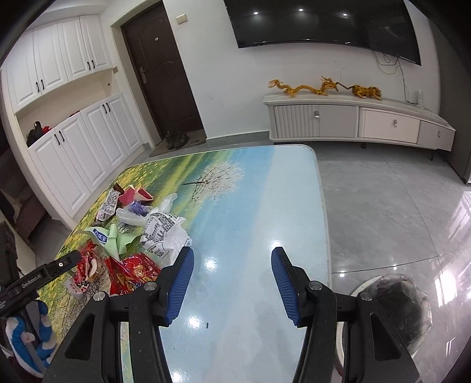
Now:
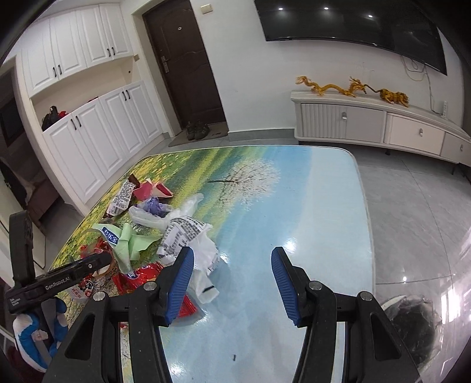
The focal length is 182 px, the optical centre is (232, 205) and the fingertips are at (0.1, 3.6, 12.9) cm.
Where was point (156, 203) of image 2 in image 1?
[139, 205]
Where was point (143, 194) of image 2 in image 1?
[127, 199]
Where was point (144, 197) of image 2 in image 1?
[128, 202]
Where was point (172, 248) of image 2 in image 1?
[152, 236]
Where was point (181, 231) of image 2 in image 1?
[159, 223]
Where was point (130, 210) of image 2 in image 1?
[117, 212]
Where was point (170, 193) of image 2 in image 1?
[150, 197]
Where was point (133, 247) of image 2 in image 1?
[120, 243]
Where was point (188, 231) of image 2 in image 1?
[165, 223]
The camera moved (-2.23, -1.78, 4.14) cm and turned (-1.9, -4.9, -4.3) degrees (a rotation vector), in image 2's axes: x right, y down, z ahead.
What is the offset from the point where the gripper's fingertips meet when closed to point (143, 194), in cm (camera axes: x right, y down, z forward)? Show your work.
Same point in image 1: (127, 199)
Lens distortion: too large to triangulate
Depth by eye ≈ 30.1 cm
Right of the camera ≈ -16.1 cm
Down from the camera ≈ -2.0 cm
Offset = (right, down, depth) − fingertips = (-16.1, -2.0, 30.1) − (0.1, 3.6, 12.9) = (-16.2, -5.6, 17.2) cm
Between the fingers? no
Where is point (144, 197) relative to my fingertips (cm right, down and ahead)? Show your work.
Same point in image 1: (128, 202)
Lens distortion: too large to triangulate
Depth by eye ≈ 30.1 cm
Right of the camera ≈ -16.0 cm
Down from the camera ≈ -1.4 cm
Offset = (right, down, depth) − fingertips = (-16.0, -1.4, 30.1) − (0.1, 3.6, 12.9) = (-16.1, -5.0, 17.2) cm
Between the fingers? no
